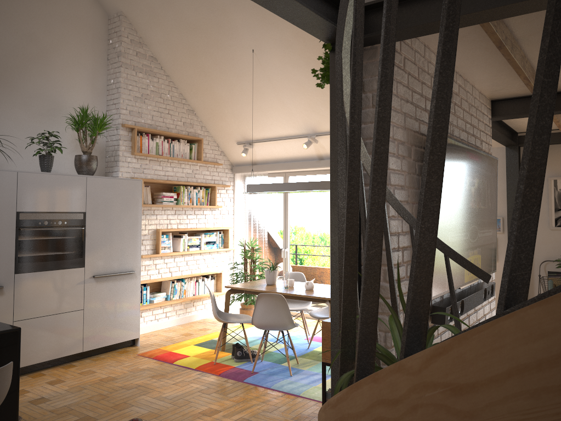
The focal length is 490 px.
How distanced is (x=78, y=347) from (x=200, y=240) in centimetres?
264

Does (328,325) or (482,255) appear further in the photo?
(482,255)

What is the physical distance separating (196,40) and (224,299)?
3998mm

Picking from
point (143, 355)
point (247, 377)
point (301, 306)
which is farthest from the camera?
point (301, 306)

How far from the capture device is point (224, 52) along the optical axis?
615 cm

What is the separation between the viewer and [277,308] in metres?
4.76

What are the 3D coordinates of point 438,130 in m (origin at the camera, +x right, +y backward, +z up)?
(0.28, -0.86, 0.14)

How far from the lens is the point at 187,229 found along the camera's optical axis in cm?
711

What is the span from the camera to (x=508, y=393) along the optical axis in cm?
66

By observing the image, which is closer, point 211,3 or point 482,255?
point 482,255

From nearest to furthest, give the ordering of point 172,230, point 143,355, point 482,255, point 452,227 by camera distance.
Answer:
point 452,227 < point 482,255 < point 143,355 < point 172,230

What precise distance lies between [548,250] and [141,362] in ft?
15.1

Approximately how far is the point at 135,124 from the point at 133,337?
2.72 metres

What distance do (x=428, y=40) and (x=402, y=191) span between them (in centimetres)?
88

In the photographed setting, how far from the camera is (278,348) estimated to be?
5.75 m

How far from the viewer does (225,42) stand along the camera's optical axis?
6010 mm

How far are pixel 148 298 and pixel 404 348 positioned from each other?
20.4 ft

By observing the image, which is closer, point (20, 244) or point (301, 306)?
point (20, 244)

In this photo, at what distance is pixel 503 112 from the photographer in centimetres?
388

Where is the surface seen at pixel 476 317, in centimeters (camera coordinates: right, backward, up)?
(135, -337, -73)

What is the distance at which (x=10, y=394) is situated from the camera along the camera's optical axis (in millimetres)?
2885

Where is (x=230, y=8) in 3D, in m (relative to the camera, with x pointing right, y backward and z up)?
(-0.58, -5.57, 2.35)

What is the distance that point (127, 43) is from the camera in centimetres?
632
